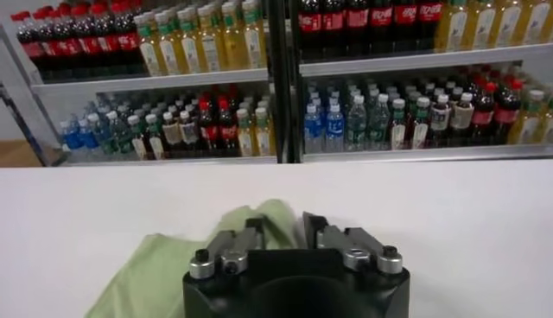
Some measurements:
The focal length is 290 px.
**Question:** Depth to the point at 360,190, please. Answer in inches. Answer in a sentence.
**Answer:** Looking through the camera, the point at 360,190 is about 10.2 inches away.

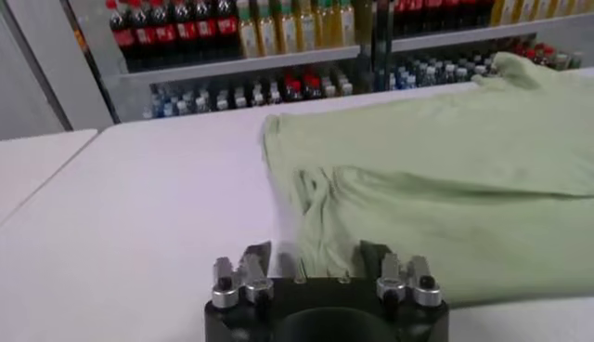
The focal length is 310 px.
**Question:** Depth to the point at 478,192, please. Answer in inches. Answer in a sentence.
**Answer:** Looking through the camera, the point at 478,192 is about 11.2 inches away.

